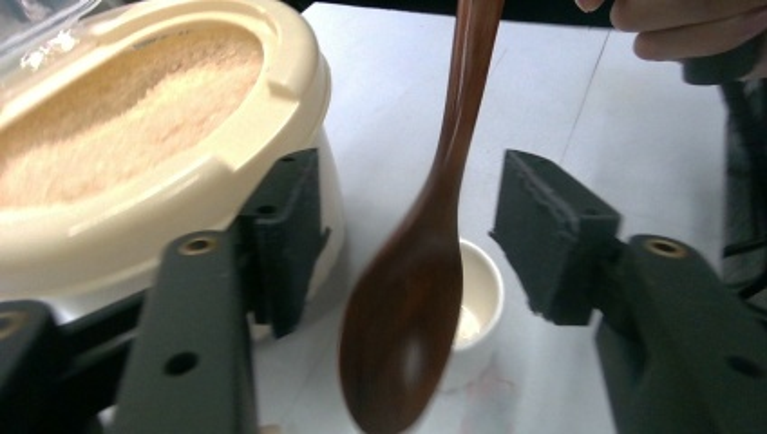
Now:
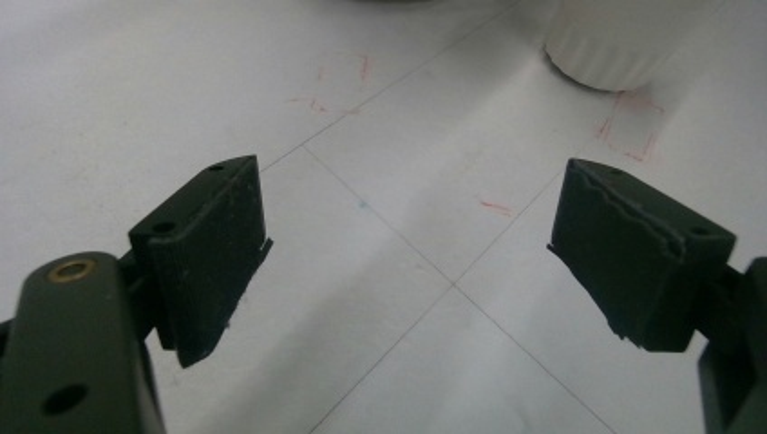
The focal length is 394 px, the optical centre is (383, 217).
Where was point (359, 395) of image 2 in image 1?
out of view
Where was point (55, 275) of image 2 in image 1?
on the gripper
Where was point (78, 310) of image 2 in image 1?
on the gripper
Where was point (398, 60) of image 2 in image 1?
[265, 417]
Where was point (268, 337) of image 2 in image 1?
out of view
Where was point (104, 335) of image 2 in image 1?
on the gripper
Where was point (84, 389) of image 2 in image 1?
on the gripper
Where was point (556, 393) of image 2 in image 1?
out of view
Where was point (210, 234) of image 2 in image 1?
on the gripper
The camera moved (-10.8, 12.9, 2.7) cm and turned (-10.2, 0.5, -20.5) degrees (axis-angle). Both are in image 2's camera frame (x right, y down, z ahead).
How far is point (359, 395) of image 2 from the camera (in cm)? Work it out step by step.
Match in image 1: out of view, so can't triangulate
Depth by eye ≈ 13.1 cm
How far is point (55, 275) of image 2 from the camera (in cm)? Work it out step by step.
Match in image 1: it moves with the camera, so can't triangulate
Depth by eye ≈ 6.8 cm
